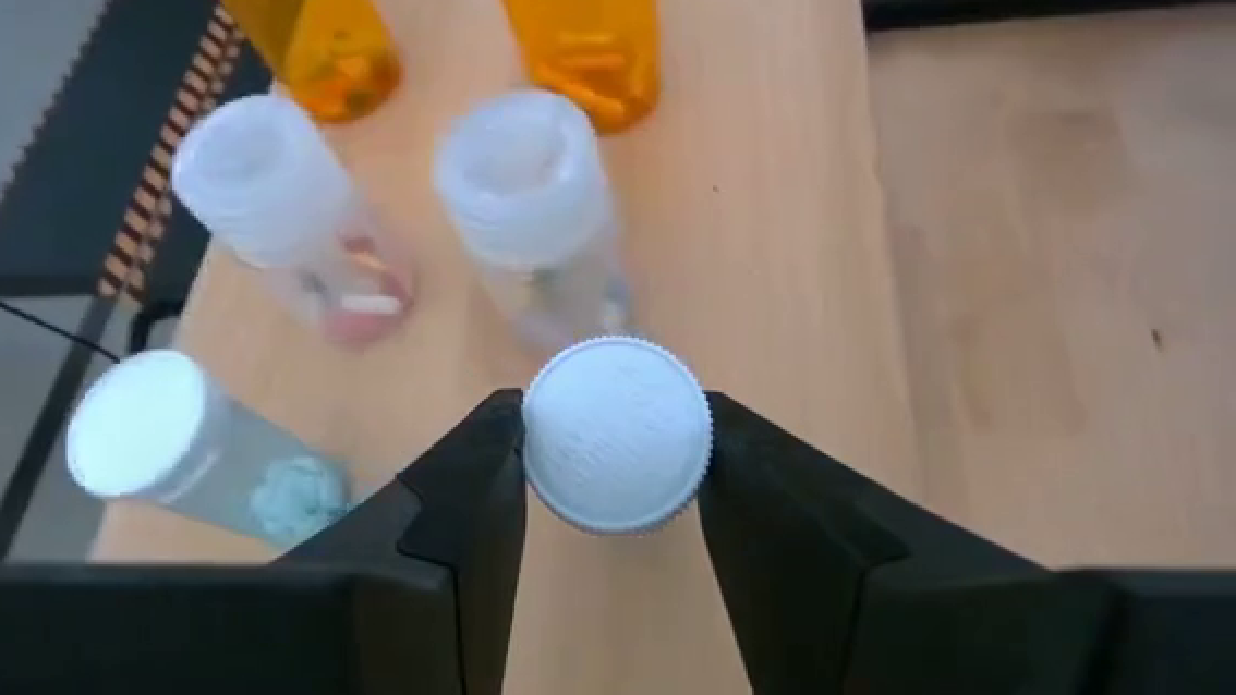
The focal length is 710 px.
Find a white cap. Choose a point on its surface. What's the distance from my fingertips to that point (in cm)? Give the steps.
Where the fingertips would meet: pixel (609, 433), depth: about 11.0 cm
White cap: pixel (618, 419), depth: about 9.1 cm
Ahead = object depth - fingertip depth = 9.1 - 11.0 = -1.9 cm
Right of the fingertips: about -0.1 cm
Down from the fingertips: about -0.5 cm
Distance = sqrt(ahead^2 + right^2 + down^2) = sqrt((-1.9)^2 + (-0.1)^2 + (-0.5)^2) = 2.0 cm
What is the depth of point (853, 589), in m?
0.061
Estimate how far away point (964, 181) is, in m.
0.336
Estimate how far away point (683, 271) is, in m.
0.177
